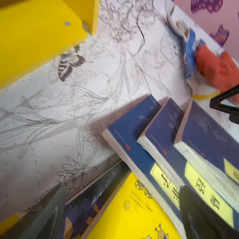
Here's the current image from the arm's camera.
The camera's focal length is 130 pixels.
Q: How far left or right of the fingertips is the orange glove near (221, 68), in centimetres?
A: 22.6 centimetres to the right, more or less.
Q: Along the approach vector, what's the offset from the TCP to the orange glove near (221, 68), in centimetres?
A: It's 24.7 centimetres.
